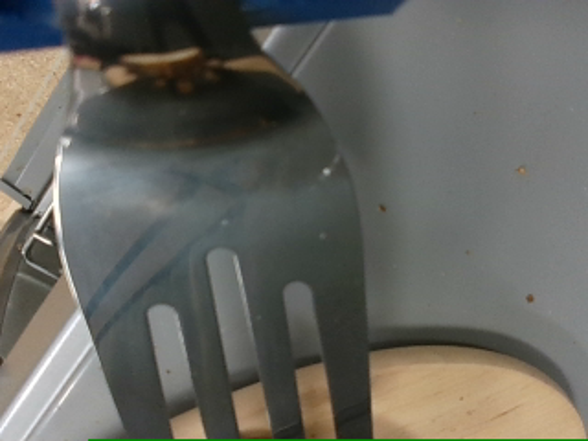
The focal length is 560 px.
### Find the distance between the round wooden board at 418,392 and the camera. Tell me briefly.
It's 153 mm away.

